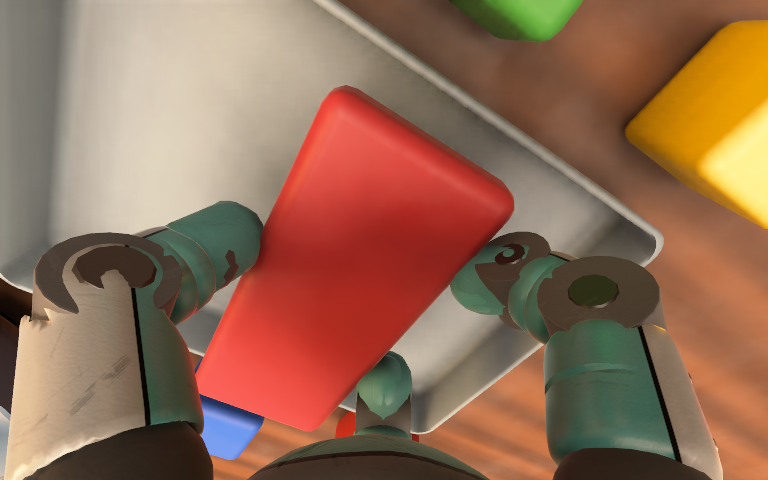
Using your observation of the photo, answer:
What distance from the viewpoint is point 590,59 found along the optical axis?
118 mm

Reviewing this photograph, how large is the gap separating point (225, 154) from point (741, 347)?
0.29m

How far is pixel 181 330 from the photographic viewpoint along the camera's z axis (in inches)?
6.50

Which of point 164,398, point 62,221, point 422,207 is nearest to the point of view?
point 164,398

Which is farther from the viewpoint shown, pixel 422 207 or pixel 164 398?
pixel 422 207

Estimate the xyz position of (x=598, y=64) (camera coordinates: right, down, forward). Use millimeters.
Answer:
(75, -62, 119)

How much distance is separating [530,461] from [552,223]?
0.717 feet

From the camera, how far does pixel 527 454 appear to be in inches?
10.21

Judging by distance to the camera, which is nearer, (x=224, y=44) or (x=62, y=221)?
(x=224, y=44)

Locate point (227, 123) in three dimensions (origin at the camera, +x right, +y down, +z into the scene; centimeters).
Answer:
(-6.1, -4.5, 13.1)

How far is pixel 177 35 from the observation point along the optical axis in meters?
0.12

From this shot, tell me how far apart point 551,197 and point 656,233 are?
0.125 feet

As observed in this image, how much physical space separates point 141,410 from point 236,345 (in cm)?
7.6

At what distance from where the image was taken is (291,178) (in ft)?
0.30

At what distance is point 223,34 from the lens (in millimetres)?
115

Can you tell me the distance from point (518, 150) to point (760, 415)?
0.27 meters

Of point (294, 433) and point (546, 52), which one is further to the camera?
point (294, 433)

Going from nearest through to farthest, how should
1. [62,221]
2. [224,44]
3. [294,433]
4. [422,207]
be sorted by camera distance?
[422,207], [224,44], [62,221], [294,433]

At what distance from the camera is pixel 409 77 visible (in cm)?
12.0

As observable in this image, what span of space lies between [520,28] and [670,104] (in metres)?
0.07

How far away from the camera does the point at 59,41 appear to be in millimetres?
113

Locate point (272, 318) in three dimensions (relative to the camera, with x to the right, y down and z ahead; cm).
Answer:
(-3.8, 2.7, 11.6)

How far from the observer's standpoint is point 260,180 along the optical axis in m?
0.14
